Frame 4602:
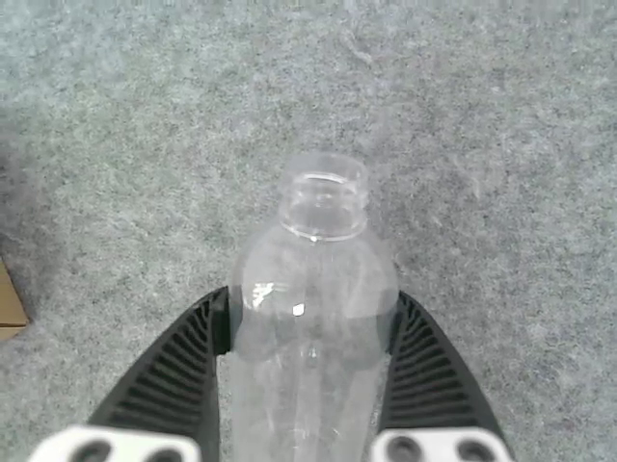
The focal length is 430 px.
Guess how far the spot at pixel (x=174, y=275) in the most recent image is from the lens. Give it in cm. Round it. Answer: The spot at pixel (x=174, y=275) in the most recent image sits about 22 cm away.
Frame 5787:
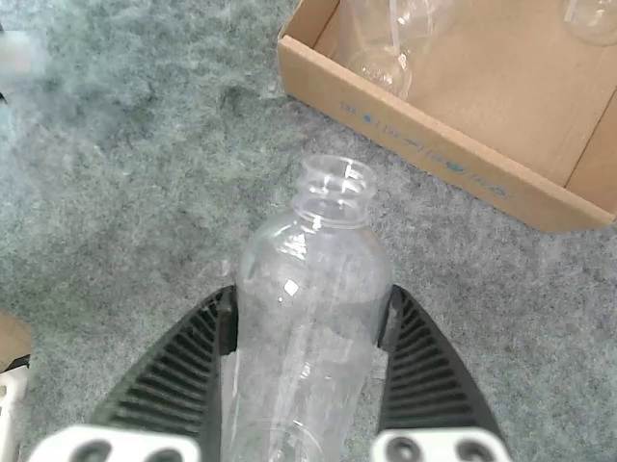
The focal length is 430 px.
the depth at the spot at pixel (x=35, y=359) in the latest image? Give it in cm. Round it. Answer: About 22 cm from the camera.
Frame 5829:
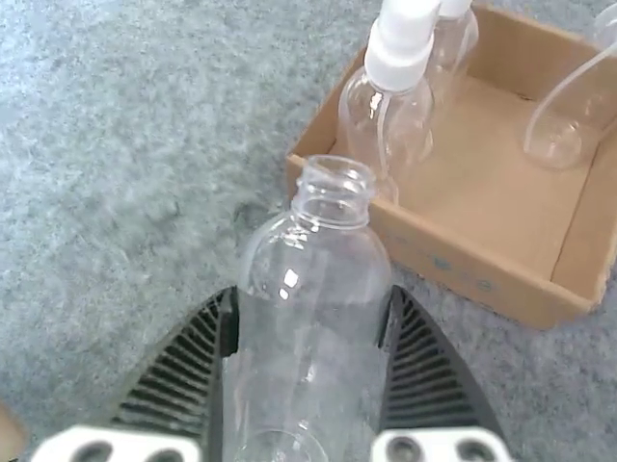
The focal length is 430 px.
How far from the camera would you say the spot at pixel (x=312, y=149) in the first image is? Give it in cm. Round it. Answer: The spot at pixel (x=312, y=149) in the first image sits about 24 cm away.
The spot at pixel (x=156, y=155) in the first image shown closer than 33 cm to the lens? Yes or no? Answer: Yes.
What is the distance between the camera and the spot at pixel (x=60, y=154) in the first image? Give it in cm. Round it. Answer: It's 24 cm away.
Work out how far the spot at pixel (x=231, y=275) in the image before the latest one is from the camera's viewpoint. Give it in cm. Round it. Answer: Maybe 22 cm.
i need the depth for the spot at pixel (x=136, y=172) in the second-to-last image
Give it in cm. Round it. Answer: Approximately 23 cm.
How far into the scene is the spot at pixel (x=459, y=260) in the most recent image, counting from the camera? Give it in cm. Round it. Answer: Estimated at 20 cm.
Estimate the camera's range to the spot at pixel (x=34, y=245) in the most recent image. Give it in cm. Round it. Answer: I'd estimate 26 cm.
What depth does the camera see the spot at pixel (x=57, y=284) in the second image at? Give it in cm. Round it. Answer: The spot at pixel (x=57, y=284) in the second image sits about 22 cm away.
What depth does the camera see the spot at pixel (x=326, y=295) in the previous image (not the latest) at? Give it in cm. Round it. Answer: I'd say 13 cm.
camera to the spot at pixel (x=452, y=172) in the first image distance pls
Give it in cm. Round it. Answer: Around 23 cm.
